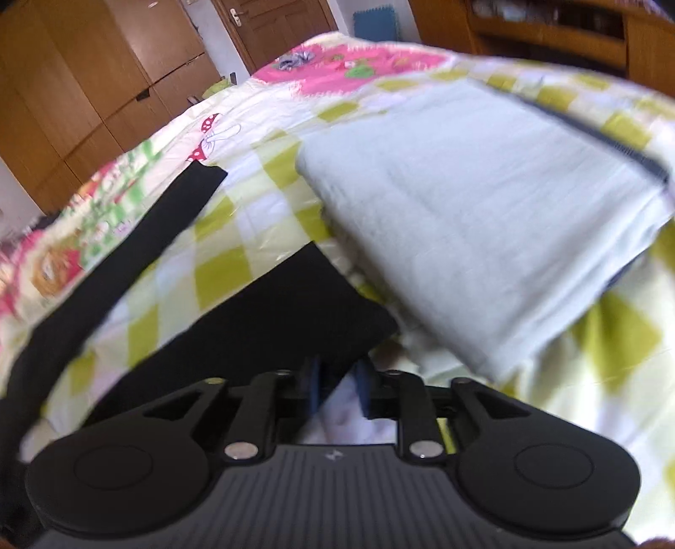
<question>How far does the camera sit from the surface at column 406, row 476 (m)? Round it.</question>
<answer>0.05 m.</answer>
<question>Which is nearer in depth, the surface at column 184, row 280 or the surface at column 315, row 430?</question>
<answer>The surface at column 315, row 430.</answer>
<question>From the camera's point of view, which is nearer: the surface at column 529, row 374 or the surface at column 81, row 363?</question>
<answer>The surface at column 529, row 374.</answer>
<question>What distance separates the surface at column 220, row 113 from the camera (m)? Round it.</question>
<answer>0.58 m.</answer>
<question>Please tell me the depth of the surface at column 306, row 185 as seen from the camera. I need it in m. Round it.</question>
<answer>0.28 m.</answer>
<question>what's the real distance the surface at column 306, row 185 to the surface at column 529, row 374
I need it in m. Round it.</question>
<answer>0.23 m.</answer>
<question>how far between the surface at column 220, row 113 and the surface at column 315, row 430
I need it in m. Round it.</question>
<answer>0.65 m.</answer>
